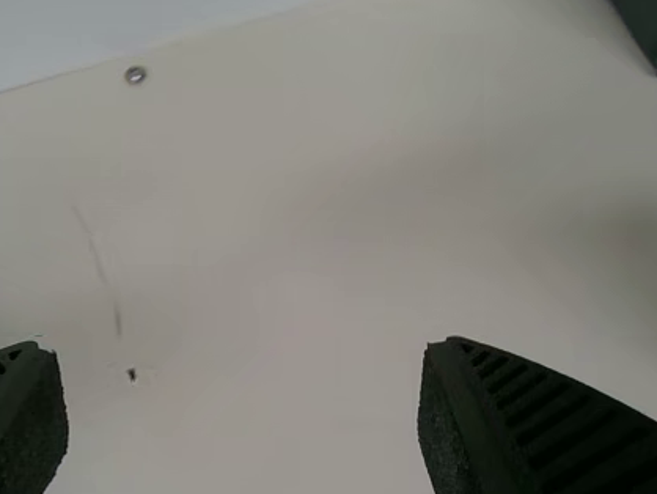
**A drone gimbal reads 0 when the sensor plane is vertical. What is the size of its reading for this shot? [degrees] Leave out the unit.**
64

